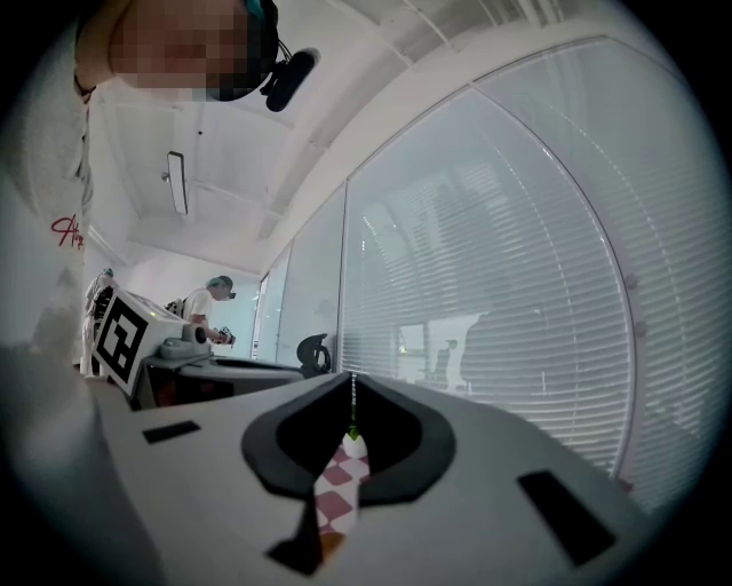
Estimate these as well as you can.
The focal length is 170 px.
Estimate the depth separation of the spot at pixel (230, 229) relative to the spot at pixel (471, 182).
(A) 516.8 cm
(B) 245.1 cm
B

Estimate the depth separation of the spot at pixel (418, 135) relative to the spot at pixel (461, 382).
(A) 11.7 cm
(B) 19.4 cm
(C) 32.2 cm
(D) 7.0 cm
C

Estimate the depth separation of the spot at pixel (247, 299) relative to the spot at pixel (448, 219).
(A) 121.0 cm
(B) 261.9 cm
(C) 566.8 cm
B

